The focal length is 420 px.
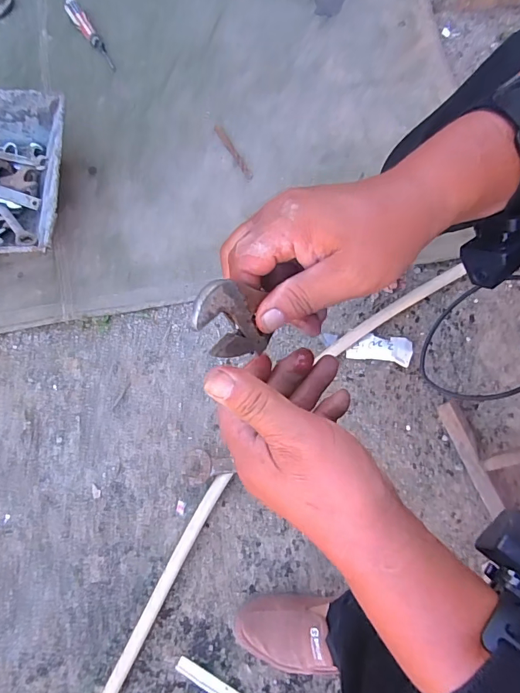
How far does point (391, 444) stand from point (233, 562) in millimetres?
325

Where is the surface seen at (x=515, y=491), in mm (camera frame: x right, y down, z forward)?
(432, 247, 712)

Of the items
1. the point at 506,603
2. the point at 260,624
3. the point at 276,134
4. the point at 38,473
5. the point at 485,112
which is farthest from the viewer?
the point at 276,134

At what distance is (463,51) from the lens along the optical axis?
92.1 centimetres

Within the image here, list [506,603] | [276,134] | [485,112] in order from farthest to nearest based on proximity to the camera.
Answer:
[276,134]
[485,112]
[506,603]

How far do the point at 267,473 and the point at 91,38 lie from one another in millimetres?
991

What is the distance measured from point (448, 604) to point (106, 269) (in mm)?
718

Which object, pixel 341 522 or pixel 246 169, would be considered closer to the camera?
pixel 341 522

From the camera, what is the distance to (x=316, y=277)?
9.53 inches

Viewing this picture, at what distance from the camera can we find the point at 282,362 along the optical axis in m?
0.291

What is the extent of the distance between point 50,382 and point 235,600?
477 millimetres

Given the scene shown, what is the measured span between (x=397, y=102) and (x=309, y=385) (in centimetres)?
78.0

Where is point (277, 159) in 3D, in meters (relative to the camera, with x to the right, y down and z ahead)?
(0.033, -0.364, 0.819)

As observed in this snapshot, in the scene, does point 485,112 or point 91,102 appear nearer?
point 485,112

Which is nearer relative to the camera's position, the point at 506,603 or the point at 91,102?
the point at 506,603

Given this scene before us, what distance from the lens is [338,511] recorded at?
0.212 metres

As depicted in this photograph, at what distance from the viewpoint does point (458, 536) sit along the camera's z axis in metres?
0.677

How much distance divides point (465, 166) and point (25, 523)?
2.489ft

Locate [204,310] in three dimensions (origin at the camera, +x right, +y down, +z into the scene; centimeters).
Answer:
(-3.1, -2.0, 23.4)

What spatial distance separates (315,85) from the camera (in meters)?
0.864

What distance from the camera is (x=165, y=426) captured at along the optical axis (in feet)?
2.343

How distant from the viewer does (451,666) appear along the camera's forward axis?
19.0cm

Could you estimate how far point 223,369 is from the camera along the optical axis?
0.221m
